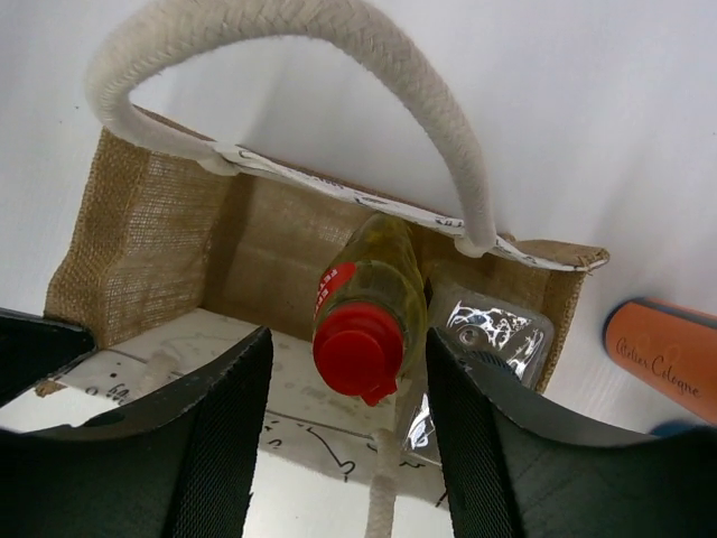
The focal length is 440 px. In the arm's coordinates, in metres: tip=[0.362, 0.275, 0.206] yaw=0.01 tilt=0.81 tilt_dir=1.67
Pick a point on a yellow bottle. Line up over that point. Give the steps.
Yellow bottle: at (370, 293)
Where the gripper would land: (347, 332)
Gap right in the image ~ 0.007 m
Gap up in the image ~ 0.012 m
Image right, in the arm's axes = (cos(yaw), sin(yaw)) = (cos(0.01), sin(0.01)) = (1.000, 0.010)
Image up, in the arm's axes = (-sin(yaw), cos(yaw)) = (-0.010, 1.000)
Move = gap right * image right + gap up * image up = 0.007 * (1.000, 0.010) + 0.012 * (-0.010, 1.000) = (0.007, 0.012) m
New position = tip + move = (0.362, 0.275) + (0.007, 0.012) = (0.369, 0.287) m
Distance to move = sqrt(0.007**2 + 0.012**2) = 0.014 m
Lined up already (within 0.02 m)? 0.014 < 0.02, so yes
